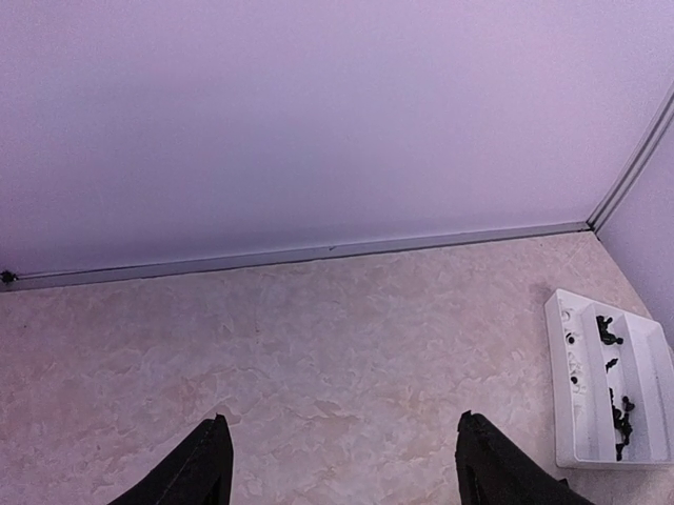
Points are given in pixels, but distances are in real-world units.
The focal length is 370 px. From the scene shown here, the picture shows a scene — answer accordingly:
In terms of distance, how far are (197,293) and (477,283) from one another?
15.34 inches

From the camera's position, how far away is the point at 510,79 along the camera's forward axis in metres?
0.405

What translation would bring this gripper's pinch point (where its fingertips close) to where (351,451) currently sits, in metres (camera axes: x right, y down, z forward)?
(0.012, 0.150, 0.245)

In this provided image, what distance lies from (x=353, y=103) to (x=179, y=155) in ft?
0.652

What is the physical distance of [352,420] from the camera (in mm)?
363

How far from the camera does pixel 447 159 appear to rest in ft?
1.594

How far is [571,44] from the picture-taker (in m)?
0.375

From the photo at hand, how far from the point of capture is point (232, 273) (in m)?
0.464

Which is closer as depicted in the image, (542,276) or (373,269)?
(373,269)

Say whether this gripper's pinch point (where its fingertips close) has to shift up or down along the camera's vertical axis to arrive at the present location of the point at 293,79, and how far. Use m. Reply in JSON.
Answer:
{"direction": "up", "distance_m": 0.226}

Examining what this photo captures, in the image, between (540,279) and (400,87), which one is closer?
(400,87)

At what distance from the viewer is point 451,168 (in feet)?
1.649

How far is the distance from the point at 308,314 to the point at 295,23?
32.1 centimetres

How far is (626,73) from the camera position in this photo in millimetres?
426

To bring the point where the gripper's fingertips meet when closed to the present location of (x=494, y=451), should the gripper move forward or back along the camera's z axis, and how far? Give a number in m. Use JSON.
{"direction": "back", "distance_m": 0.024}

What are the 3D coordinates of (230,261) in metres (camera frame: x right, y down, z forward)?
(-0.147, 0.011, 0.493)

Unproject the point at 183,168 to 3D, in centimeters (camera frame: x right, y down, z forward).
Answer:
(-17.3, -9.5, 38.7)

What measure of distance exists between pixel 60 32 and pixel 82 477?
0.422 m

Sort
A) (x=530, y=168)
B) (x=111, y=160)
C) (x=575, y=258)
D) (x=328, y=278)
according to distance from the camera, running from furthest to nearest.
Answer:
(x=575, y=258)
(x=530, y=168)
(x=328, y=278)
(x=111, y=160)

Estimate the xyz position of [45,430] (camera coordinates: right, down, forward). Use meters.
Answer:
(-0.310, 0.189, 0.276)

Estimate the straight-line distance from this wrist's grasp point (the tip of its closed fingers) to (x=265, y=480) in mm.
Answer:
278

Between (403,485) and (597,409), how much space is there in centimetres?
30.3

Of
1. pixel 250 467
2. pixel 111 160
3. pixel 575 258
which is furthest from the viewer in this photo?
pixel 575 258

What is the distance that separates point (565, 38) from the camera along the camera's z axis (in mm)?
367

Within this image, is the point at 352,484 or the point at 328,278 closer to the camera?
the point at 352,484

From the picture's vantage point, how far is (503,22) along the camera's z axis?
340 millimetres

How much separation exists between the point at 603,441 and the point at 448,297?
30.6cm
